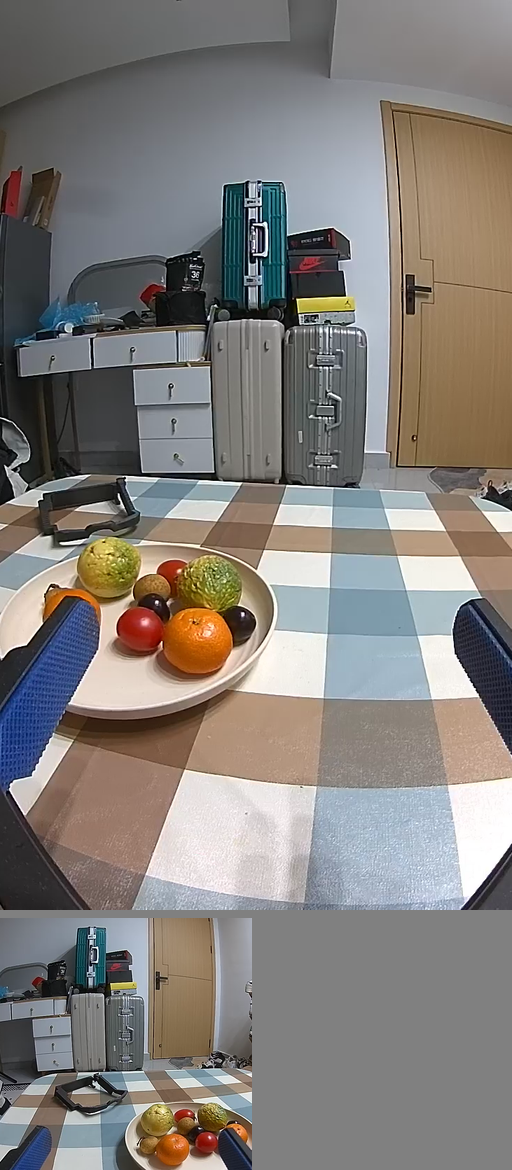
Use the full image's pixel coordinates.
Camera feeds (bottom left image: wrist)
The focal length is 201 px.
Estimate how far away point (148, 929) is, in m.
2.291
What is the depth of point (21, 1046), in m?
2.047
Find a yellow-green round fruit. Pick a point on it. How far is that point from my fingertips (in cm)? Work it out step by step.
Where the fingertips would meet: at (134, 1122), depth ≈ 13.1 cm
Yellow-green round fruit: at (157, 1119), depth ≈ 30.9 cm
Forward = object depth - fingertip depth = 30.9 - 13.1 = 17.8 cm
Right of the fingertips ≈ 3.5 cm
Down from the fingertips ≈ 4.4 cm
Straight-line distance = √(forward² + right² + down²) = √(17.8² + 3.5² + 4.4²) = 18.7 cm
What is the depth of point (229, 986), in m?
2.632
